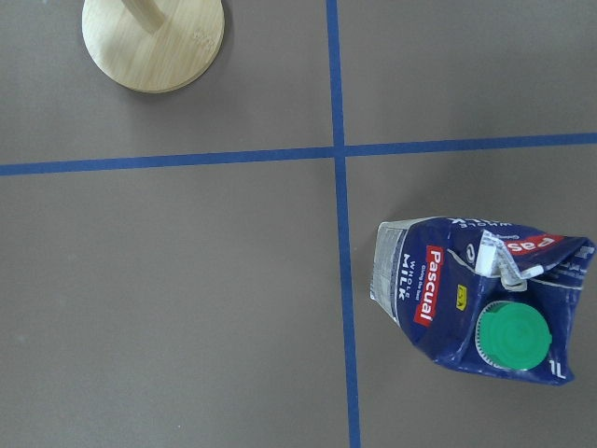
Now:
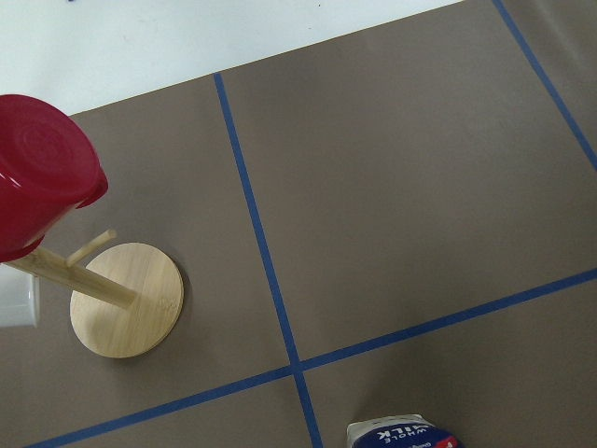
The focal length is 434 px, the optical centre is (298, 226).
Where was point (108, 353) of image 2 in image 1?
[125, 81]
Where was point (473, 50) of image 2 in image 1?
out of view
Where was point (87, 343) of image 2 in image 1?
[100, 63]
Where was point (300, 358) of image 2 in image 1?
[346, 142]
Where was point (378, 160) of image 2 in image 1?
out of view
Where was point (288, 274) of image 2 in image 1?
[355, 42]
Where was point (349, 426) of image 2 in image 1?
[382, 223]
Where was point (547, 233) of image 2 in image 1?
out of view
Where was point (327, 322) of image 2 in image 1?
[387, 110]
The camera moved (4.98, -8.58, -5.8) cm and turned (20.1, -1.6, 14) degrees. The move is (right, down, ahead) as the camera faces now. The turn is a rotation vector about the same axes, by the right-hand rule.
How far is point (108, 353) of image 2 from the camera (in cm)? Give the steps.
Same point in image 1: (125, 81)
Lens distortion: small
Without the rotation = (125, 81) rotated by (-20.1, 1.6, -14) degrees = (134, 279)
Parallax in y = 279 - 353 = -74 px
Pixels from centre = 279 - 226 = 53 px
Depth = (focal length × move down - pixels from centre × move ahead) / parallax = (434 × (-8.58) - 53 × (-5.8)) / (-74) = (-3723.72 - (-307.4)) / (-74) = -3416.32 / (-74) = 46.2 cm
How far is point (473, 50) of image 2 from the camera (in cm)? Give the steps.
Same point in image 1: out of view, so can't triangulate
Depth ≈ 56.4 cm
